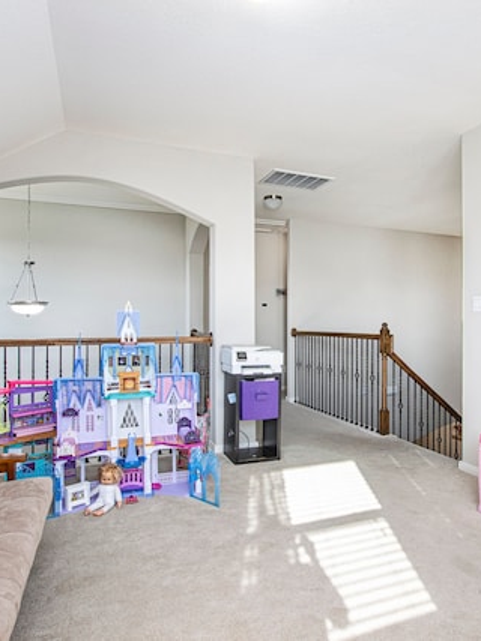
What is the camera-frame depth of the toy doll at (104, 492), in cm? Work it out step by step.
Edges: (114, 462), (95, 516)
True size across the line of sight ≈ 36.5 cm
Size in pixels = √((114 − 95)² + (516 − 462)²) = 57 px
Focal length ≈ 460 px
Distance from the camera = focal length × true size / size in pixels = 460 × 36.5 / 57 = 294.6 cm
